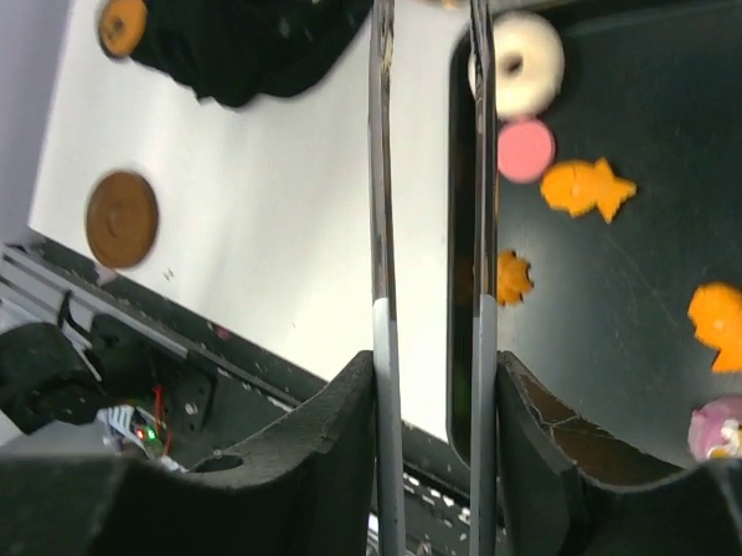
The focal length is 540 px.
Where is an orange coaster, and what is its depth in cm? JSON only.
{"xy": [120, 207], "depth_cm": 58.5}
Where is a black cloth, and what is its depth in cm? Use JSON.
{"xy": [241, 49], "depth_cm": 44.8}
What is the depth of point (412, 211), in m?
0.44
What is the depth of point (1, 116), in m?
0.65
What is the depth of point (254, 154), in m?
0.51
